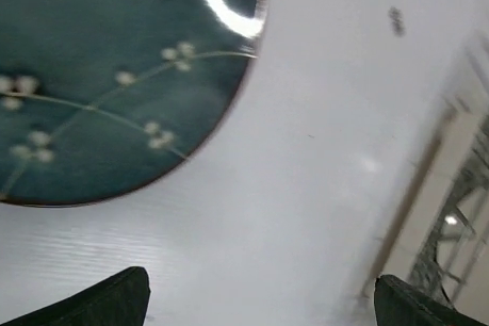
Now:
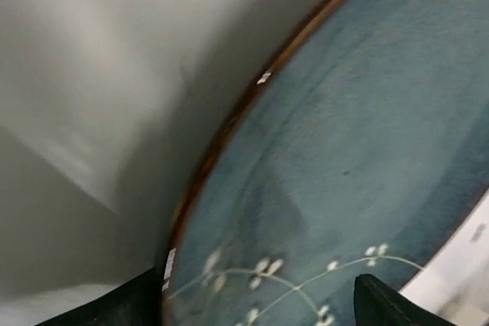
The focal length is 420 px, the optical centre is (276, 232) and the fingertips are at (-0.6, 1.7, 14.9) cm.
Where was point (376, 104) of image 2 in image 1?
out of view
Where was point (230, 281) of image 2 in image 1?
out of view
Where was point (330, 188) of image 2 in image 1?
out of view
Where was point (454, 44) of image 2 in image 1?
out of view
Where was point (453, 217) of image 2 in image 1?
out of view
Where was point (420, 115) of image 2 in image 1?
out of view
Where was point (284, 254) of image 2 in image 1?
[28, 70]
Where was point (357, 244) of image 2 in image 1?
[138, 48]
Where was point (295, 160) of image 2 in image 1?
out of view
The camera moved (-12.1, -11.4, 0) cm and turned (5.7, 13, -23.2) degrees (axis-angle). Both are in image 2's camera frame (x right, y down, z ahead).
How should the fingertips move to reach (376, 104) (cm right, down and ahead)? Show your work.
Match in image 1: out of view, so can't triangulate
Estimated depth ≈ 14.7 cm
Right of the camera = (x - centre x) * depth / focal length = (376 - 276) * 14.7 / 420 = 3.5 cm
Down from the camera = (y - centre y) * depth / focal length = (104 - 232) * 14.7 / 420 = -4.5 cm
From the fingertips = (right, down, depth) - fingertips = (3.5, -4.5, 14.7) - (-0.6, 1.7, 14.9) = (4.1, -6.2, -0.2) cm
Between the fingers? no
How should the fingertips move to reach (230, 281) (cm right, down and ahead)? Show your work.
Match in image 1: out of view, so can't triangulate
Estimated depth ≈ 15.5 cm
Right of the camera = (x - centre x) * depth / focal length = (230 - 276) * 15.5 / 420 = -1.7 cm
Down from the camera = (y - centre y) * depth / focal length = (281 - 232) * 15.5 / 420 = 1.8 cm
From the fingertips = (right, down, depth) - fingertips = (-1.7, 1.8, 15.5) - (-0.6, 1.7, 14.9) = (-1.1, 0.1, 0.6) cm
Between the fingers? yes
